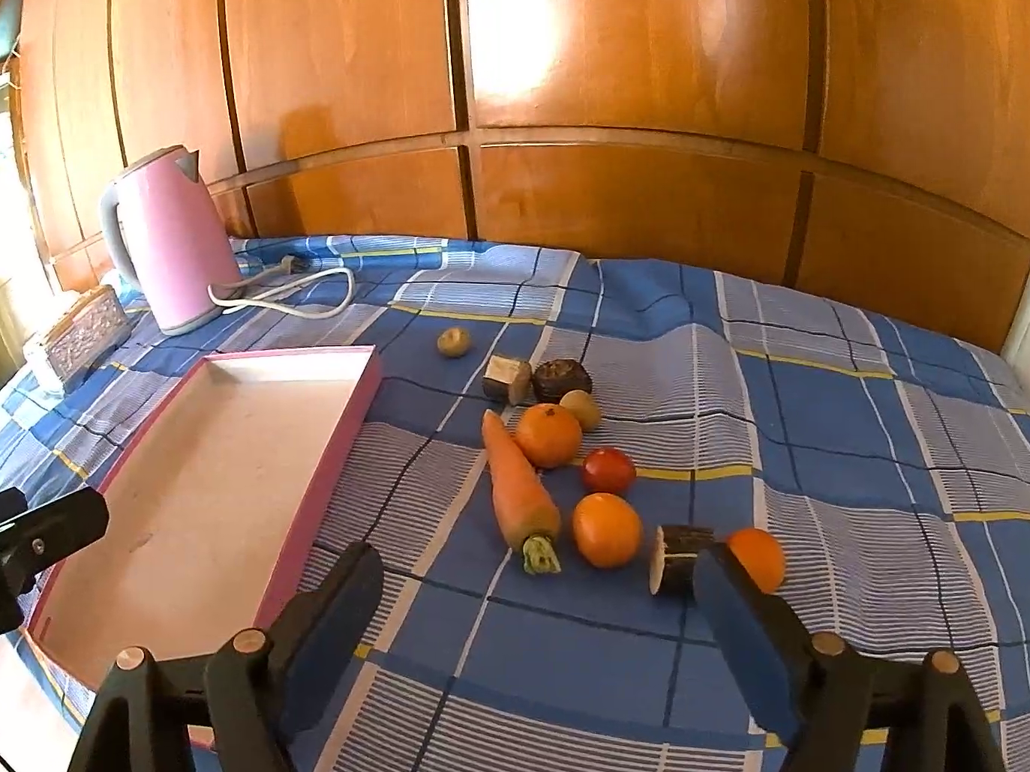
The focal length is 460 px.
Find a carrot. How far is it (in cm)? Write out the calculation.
Position in the image: (528, 516)
Endpoints: (493, 507), (540, 481)
Span in pixels = √((540 - 493)² + (507 - 481)²) = 54 px
Physical span ≈ 2.8 cm
Distance = focal length · physical span / span in pixels = 460 · 2.8 / 54 = 23.9 cm
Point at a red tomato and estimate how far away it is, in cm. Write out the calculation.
Position in the image: (607, 471)
Endpoints: (581, 468), (636, 472)
Span in pixels = √((636 - 581)² + (472 - 468)²) = 55 px
Physical span ≈ 3.2 cm
Distance = focal length · physical span / span in pixels = 460 · 3.2 / 55 = 26.8 cm
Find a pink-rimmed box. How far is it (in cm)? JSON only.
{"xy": [219, 489], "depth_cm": 26.1}
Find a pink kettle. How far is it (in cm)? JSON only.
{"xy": [165, 238], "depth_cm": 39.8}
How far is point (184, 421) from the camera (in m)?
0.31
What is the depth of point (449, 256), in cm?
54.3
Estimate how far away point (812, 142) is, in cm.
36.3
